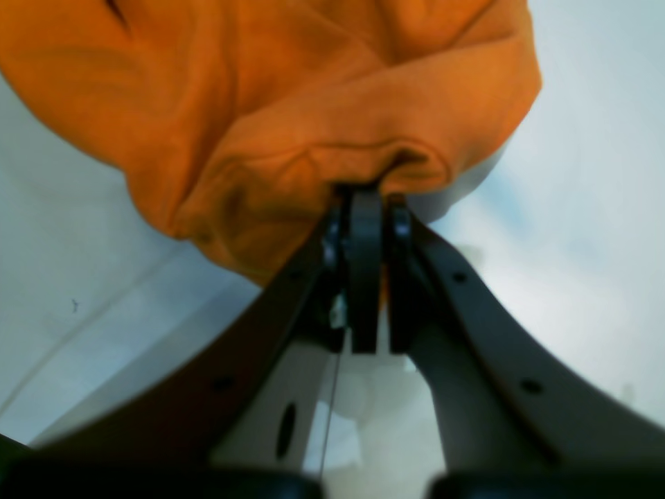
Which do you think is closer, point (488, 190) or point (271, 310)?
point (271, 310)

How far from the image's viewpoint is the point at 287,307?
7.7 cm

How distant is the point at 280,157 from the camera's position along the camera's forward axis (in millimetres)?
119

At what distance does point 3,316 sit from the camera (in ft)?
0.739

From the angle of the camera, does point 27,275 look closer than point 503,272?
No

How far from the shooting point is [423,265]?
0.087m

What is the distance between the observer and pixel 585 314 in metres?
0.145

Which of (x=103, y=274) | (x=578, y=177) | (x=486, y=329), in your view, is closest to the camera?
(x=486, y=329)

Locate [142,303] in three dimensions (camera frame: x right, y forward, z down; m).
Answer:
(-0.093, 0.200, 0.027)

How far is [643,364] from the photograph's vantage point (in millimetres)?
143

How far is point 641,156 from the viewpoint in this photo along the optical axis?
0.426 feet

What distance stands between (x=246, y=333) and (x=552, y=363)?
5.3 cm

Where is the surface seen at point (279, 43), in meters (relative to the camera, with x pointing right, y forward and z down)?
(-0.019, 0.139, -0.074)

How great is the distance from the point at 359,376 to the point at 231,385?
0.127 meters

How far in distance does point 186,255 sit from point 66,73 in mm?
83

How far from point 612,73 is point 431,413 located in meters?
0.157

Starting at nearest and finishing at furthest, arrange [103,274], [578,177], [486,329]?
[486,329]
[578,177]
[103,274]

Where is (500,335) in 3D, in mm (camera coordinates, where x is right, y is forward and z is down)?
(30, 64, 15)

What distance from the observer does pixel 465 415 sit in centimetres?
6.7

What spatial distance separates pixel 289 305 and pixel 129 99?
12.0cm

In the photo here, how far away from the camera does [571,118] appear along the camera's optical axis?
0.134 m

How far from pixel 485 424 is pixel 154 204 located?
5.52 inches

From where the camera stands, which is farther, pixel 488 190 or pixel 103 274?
pixel 103 274
